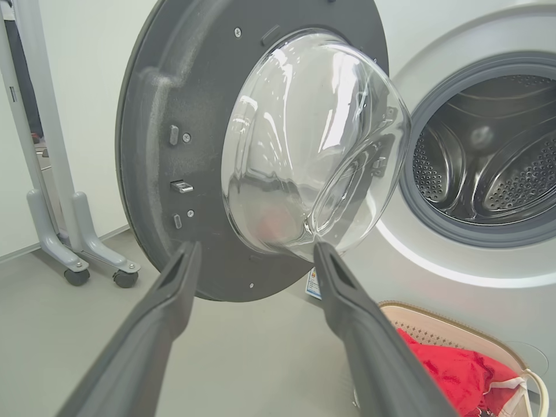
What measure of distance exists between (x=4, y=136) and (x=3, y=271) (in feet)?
1.211

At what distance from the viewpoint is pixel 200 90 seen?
0.237 metres

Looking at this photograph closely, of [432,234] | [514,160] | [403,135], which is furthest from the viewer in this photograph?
[514,160]

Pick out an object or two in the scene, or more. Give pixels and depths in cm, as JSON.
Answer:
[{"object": "wheeled stand", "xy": [50, 232], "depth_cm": 77.4}]

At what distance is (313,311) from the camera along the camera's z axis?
750 mm

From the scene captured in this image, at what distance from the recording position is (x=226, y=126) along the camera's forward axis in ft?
0.879

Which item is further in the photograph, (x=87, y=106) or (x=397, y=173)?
(x=87, y=106)

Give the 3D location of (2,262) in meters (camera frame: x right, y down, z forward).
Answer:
(-0.762, 0.146, 0.708)

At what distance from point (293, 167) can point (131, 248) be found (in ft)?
2.598

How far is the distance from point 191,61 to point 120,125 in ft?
0.253

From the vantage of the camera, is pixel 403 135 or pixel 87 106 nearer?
pixel 403 135

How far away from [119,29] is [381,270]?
89.0 cm

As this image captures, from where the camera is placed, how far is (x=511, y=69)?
45.0cm

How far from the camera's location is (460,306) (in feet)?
1.902

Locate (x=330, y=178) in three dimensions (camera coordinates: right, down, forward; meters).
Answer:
(0.062, -0.034, 0.334)

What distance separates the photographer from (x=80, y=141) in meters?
0.720

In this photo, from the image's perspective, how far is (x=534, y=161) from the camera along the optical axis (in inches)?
28.56

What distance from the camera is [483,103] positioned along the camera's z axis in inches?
28.78
